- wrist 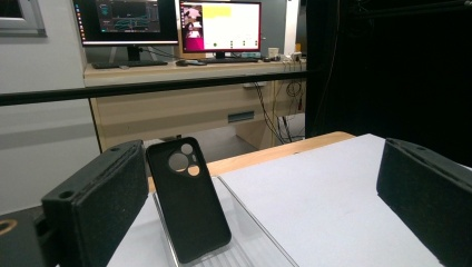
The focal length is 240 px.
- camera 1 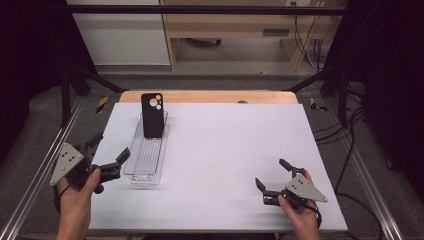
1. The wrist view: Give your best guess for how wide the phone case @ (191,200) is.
roughly 7.8 cm
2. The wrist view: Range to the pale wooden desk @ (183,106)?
roughly 150.2 cm
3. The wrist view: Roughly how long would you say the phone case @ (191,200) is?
roughly 16.7 cm
